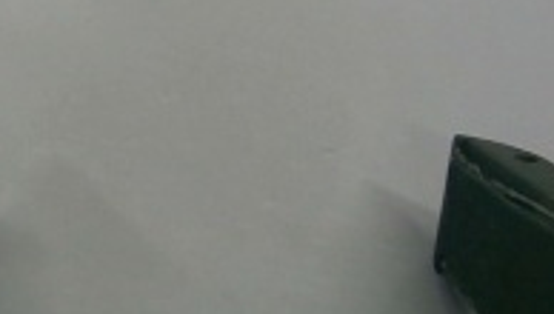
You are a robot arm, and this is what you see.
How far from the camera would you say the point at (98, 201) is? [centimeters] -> About 10.8 cm.
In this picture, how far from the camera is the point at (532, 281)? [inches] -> About 3.1 in.
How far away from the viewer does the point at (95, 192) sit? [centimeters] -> About 10.8 cm.
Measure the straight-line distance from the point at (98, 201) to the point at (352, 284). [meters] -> About 0.046 m.
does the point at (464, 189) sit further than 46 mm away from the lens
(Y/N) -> Y.
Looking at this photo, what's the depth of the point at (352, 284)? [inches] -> About 4.3 in.
